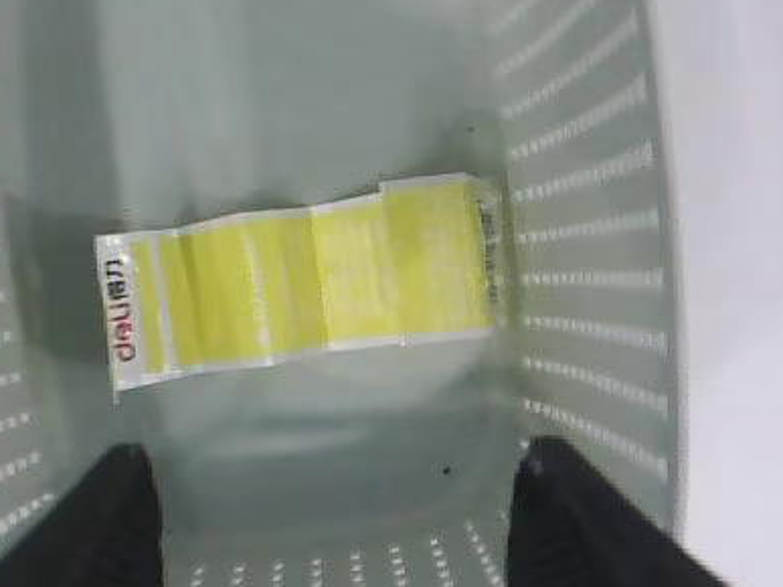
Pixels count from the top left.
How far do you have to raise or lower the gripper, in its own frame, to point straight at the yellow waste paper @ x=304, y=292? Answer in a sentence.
Shift 3.8 cm down.
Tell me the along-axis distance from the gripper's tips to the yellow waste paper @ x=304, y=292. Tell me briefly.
12.7 cm or so.
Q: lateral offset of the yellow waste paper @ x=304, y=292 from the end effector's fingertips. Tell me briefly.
0.4 cm left, roughly.
